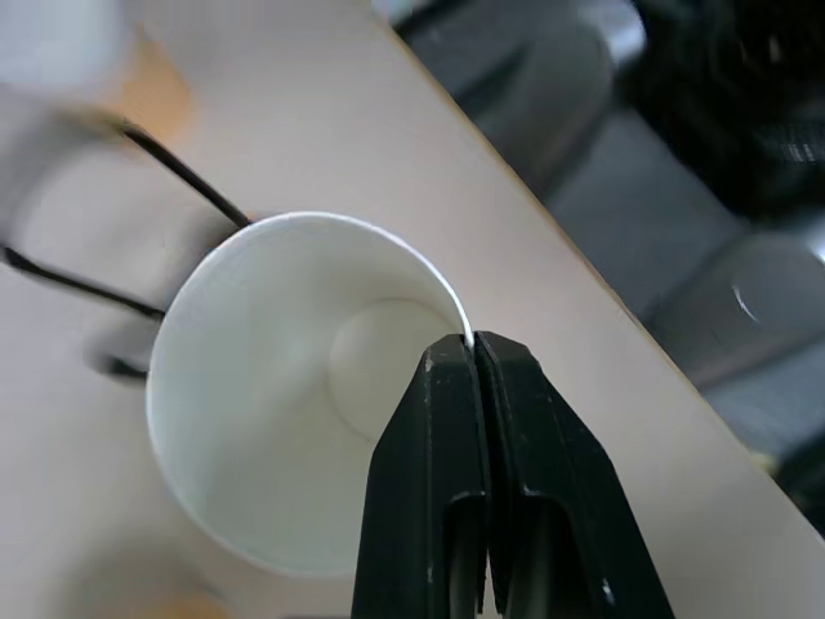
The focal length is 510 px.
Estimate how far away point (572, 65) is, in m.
0.38
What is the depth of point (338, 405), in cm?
17.2
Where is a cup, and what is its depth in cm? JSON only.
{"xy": [293, 338], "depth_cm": 15.5}
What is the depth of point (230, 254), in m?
0.12
